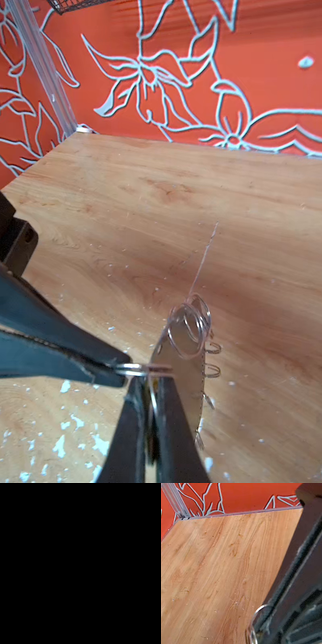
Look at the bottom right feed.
> Estimate depth: the spot at 230,631. A rough figure will do. Say it as you would aloud.
Thirty-four centimetres
> Depth estimate for the spot at 251,634, please. A rough figure will do. Say it as you would aloud.
Ten centimetres
> From the camera's viewpoint, is the spot at 206,542 closer in than the spot at 315,641? (yes/no)
No
> Check which of the spot at 167,563 and the spot at 176,510 is farther from the camera.
The spot at 176,510
> Tell me how far into the scene the spot at 183,535 sits, measured from the camera. A rough figure will do. Say it as you would aloud.
Sixty-two centimetres
